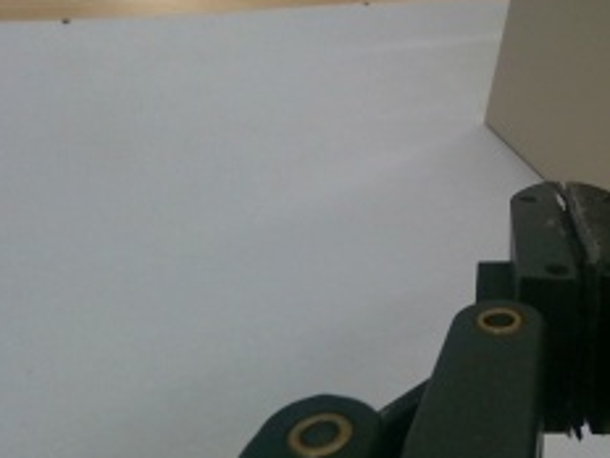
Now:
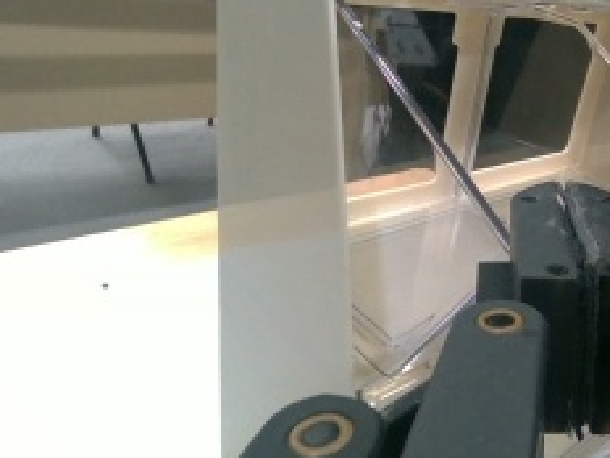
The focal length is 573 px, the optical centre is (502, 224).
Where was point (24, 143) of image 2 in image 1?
out of view
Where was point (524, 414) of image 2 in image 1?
on the gripper
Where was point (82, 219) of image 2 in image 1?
hidden
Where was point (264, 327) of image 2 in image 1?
out of view
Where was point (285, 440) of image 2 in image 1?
on the gripper
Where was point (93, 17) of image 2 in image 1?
out of view
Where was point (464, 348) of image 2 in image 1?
on the gripper
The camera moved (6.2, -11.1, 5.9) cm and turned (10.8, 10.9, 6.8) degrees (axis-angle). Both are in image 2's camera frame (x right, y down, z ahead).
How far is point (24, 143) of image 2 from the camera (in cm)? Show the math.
In image 1: out of view, so can't triangulate
Depth by eye ≈ 184.8 cm
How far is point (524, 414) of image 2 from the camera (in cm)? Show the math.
In image 1: it moves with the camera, so can't triangulate
Depth by eye ≈ 5.9 cm
